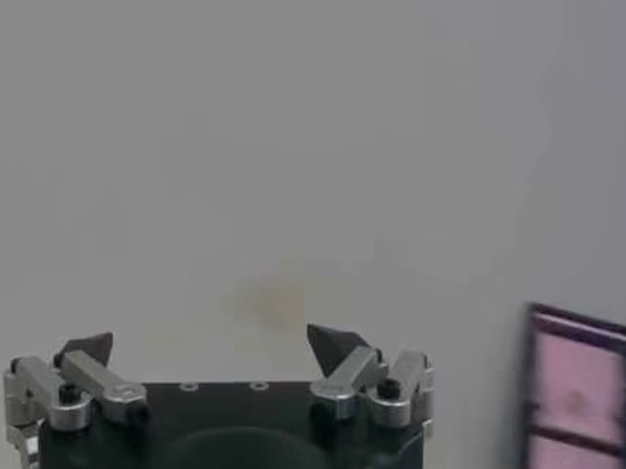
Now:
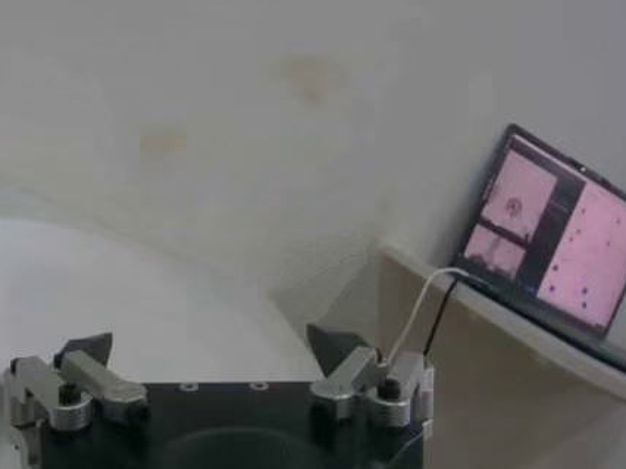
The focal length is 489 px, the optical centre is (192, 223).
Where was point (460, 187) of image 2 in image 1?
[497, 388]
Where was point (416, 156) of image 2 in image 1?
[428, 364]
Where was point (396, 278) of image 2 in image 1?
out of view
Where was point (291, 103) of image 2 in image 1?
[263, 337]
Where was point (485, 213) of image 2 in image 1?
[541, 419]
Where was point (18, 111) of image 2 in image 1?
out of view
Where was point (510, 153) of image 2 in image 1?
[543, 336]
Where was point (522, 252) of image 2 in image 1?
[615, 461]
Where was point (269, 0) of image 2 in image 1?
[212, 239]
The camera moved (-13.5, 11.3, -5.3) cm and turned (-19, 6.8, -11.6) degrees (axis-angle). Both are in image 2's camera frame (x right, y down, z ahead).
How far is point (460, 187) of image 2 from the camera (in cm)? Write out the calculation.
Match in image 1: (497, 388)
Lens distortion: small
Without the rotation = (497, 388) rotated by (19, -6.8, 11.6) degrees = (386, 261)
Shift in x = 386 − 460 = -74 px
Pixels from centre = 386 − 192 = 194 px
Depth = (focal length × move right − pixels from centre × move ahead) / shift = (489 × (-13.5) − 194 × (-5.3)) / (-74) = (-6601.5 − (-1028.2)) / (-74) = -5573.3 / (-74) = 75.3 cm
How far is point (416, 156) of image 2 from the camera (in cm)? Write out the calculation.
Match in image 1: (428, 364)
Lens distortion: small
Without the rotation = (428, 364) rotated by (19, -6.8, 11.6) degrees = (336, 231)
Shift in x = 336 − 416 = -80 px
Pixels from centre = 336 − 192 = 144 px
Depth = (focal length × move right − pixels from centre × move ahead) / shift = (489 × (-13.5) − 144 × (-5.3)) / (-80) = (-6601.5 − (-763.2)) / (-80) = -5838.3 / (-80) = 73.0 cm
